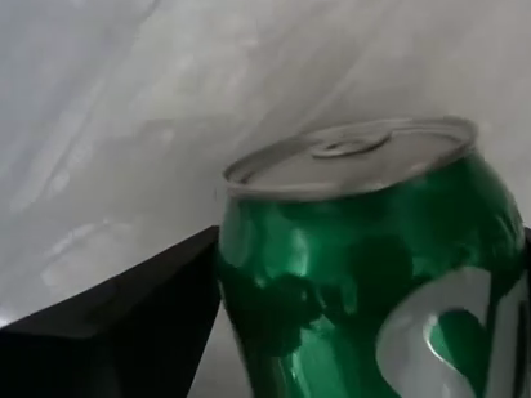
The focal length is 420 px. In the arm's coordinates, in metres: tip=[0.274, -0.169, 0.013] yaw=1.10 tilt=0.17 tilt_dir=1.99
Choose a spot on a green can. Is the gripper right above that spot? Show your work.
Green can: pixel (378, 271)
Where the gripper would land: (362, 242)
Gap right in the picture ≈ -0.004 m
Gap up in the picture ≈ 0.010 m (measured in the arm's xy plane; from this camera angle, the point appears below the landing spot)
Picture right, in the arm's axes = (cos(yaw), sin(yaw)) = (cos(1.10), sin(1.10)) = (0.454, 0.891)
Picture up, in the arm's axes = (-sin(yaw), cos(yaw)) = (-0.891, 0.454)
Move = gap right × picture right + gap up × picture up = -0.004 × (0.454, 0.891) + 0.010 × (-0.891, 0.454) = (-0.011, 0.001) m
New position = tip + move = (0.274, -0.169) + (-0.011, 0.001) = (0.263, -0.168) m
Length of the move = √((-0.011)² + 0.001²) = 0.011 m
Lined up (within 0.02 m)? 0.011 < 0.02, so yes
